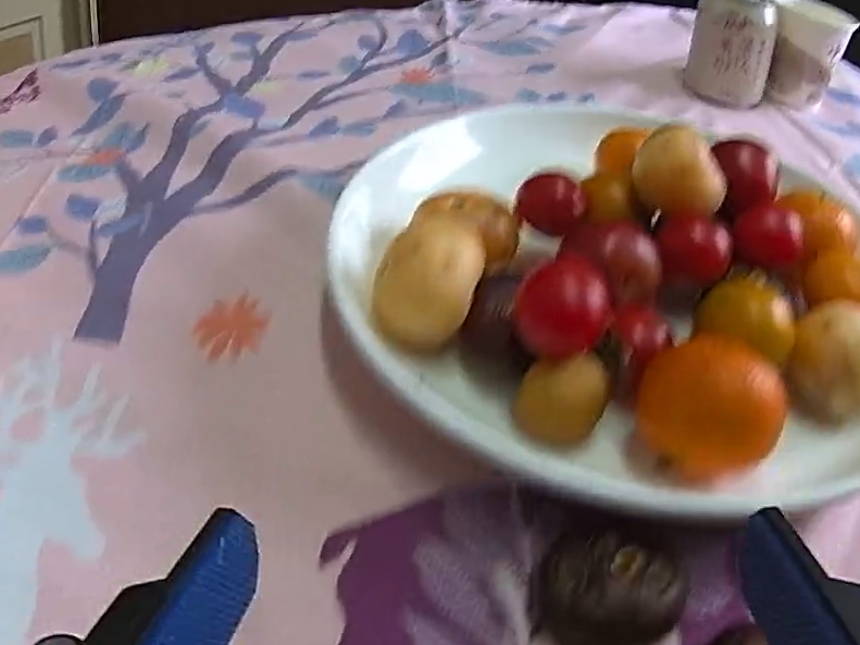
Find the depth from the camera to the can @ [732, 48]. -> 44.4 centimeters
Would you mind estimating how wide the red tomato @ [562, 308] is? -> 2.9 centimeters
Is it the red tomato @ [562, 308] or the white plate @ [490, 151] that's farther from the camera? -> The white plate
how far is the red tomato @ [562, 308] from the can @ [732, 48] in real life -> 36.0 centimeters
